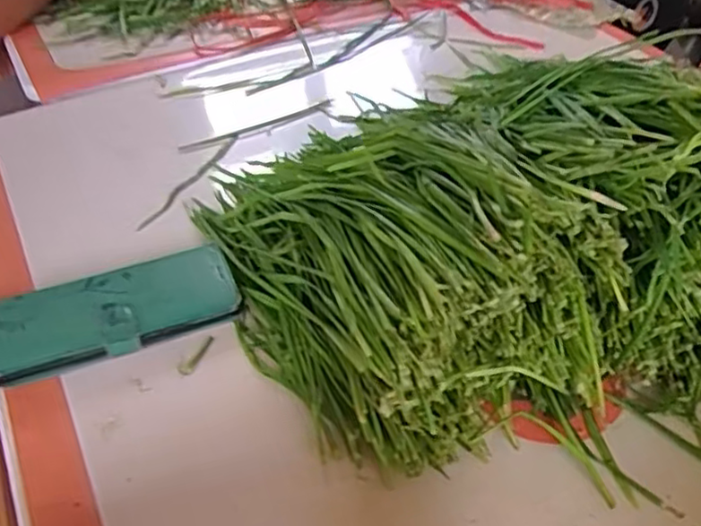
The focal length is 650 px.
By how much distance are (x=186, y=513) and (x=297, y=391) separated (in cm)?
9.5

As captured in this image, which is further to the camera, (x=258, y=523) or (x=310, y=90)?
(x=310, y=90)

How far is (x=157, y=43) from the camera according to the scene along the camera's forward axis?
2.688 feet

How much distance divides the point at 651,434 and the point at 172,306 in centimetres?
33.0

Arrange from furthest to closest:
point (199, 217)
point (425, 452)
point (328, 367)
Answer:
point (199, 217), point (328, 367), point (425, 452)

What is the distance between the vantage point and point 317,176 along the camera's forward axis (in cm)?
46.6

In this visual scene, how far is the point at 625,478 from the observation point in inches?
14.23

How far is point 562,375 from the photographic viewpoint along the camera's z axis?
366mm

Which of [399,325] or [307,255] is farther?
[307,255]

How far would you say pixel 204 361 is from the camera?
0.449m

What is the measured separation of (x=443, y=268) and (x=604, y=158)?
11.1cm

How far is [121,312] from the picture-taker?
0.465 m

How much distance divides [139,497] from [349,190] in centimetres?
22.5

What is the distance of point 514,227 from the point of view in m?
0.326

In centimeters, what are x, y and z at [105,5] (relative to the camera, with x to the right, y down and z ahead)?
(-29.3, -31.0, 86.1)

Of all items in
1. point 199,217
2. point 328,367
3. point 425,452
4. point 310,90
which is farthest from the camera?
point 310,90

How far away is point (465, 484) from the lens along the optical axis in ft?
1.202

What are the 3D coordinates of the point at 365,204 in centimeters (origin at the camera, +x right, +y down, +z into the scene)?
(1.0, -3.7, 42.2)

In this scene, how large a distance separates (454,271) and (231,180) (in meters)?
0.320

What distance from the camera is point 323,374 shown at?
0.416m

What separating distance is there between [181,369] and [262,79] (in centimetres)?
40.5

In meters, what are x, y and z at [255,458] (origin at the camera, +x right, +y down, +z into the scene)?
(-0.056, 0.117, 0.393)

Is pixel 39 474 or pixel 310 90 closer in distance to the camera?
pixel 39 474
